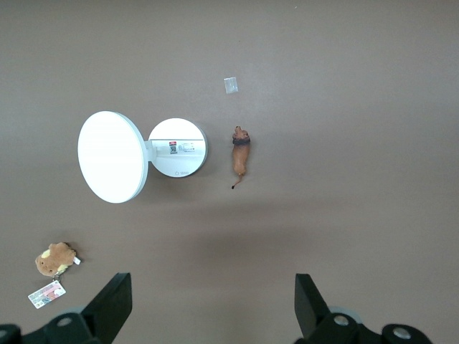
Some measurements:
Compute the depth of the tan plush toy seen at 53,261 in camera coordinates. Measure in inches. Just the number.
23.6
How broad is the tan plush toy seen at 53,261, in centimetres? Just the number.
7.5
